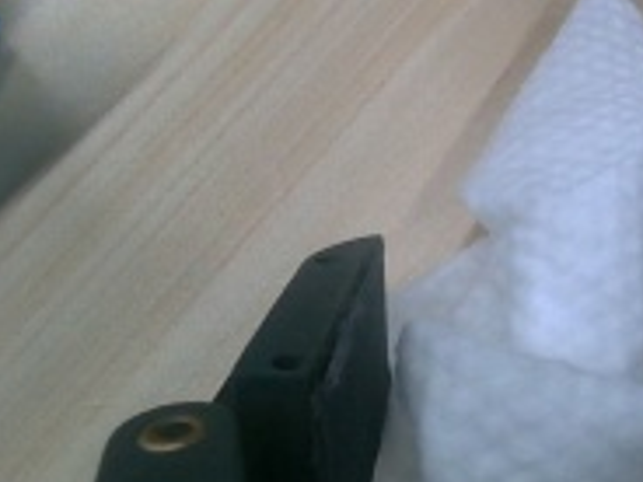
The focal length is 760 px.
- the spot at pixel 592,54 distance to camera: 11.5 centimeters
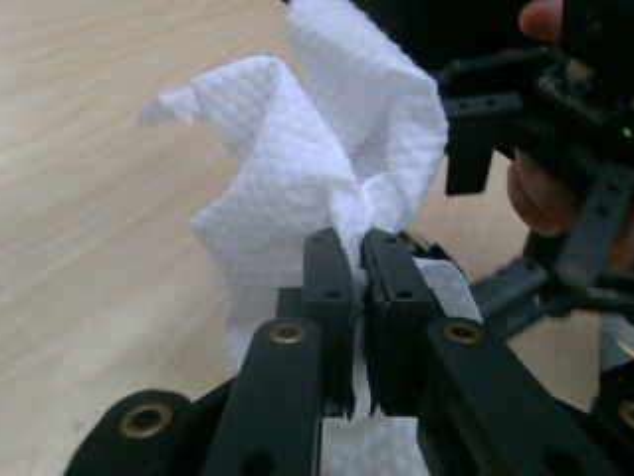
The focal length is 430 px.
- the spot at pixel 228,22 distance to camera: 39.3 centimeters
